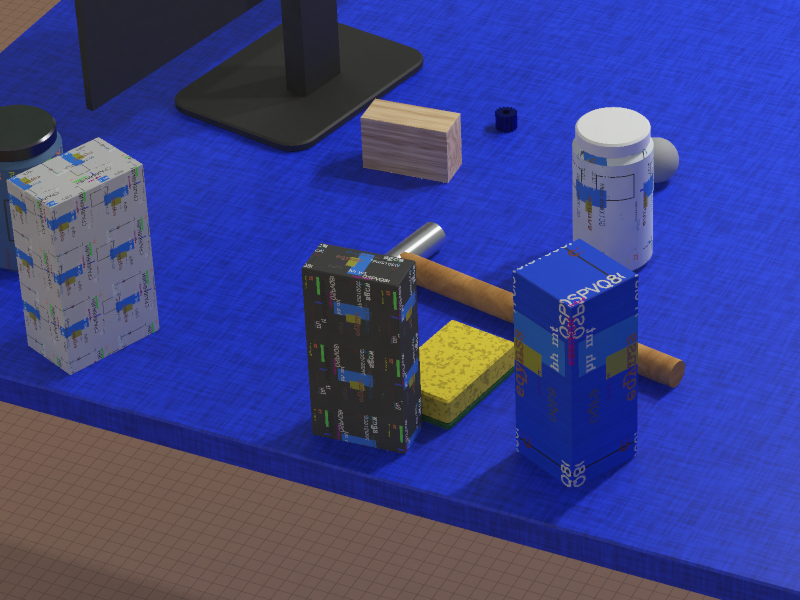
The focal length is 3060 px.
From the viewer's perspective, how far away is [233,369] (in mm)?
2663

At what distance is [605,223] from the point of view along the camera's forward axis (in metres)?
2.724

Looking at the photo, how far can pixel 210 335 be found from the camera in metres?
2.707

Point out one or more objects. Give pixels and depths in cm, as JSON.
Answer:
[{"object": "monitor", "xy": [256, 82], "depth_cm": 304.9}]

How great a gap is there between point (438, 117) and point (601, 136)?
0.244 meters

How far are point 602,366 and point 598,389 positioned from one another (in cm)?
2.1

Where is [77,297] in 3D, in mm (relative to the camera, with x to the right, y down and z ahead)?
(-278, -2, 2631)

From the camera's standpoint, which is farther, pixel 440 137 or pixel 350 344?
pixel 440 137

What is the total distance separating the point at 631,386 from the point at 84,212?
490 mm

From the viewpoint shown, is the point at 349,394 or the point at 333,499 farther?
the point at 333,499

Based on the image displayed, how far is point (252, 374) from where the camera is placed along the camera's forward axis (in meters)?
2.656

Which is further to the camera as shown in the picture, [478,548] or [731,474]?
[478,548]

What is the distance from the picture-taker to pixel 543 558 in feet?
11.843

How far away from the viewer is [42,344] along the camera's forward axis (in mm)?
2681

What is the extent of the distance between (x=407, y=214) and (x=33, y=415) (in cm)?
115.2

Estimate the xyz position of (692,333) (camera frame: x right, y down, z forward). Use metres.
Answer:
(0.256, 0.029, 2.681)

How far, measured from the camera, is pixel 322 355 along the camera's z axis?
252.7cm

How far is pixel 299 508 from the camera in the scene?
370.6 centimetres
